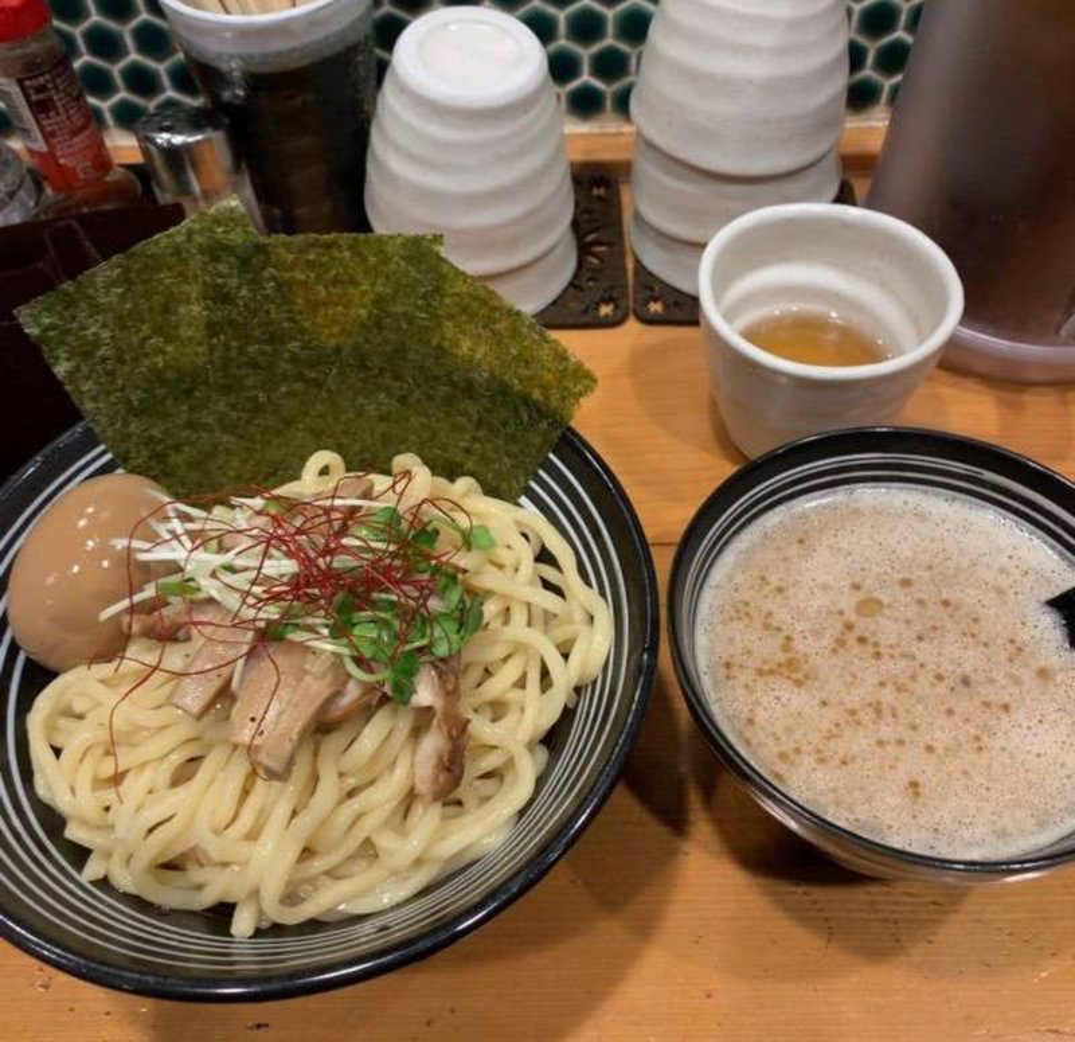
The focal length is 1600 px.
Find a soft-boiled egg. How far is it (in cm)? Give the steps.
Pixel: (79, 570)
Endpoints: (39, 662), (122, 473)
Apparent size = √((122 - 39)² + (662 - 473)²) = 206 px
True size ≈ 5.6 cm
Distance from the camera = focal length × true size / apparent size = 1600 × 5.6 / 206 = 43.5 cm
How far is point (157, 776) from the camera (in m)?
0.421
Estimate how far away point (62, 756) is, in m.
0.421
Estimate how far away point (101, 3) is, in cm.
56.9
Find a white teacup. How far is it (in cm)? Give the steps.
Pixel: (825, 284)
Endpoints: (710, 375), (943, 254)
Apparent size = √((943 - 710)² + (375 - 254)²) = 263 px
True size ≈ 8.1 cm
Distance from the camera = focal length × true size / apparent size = 1600 × 8.1 / 263 = 49.3 cm
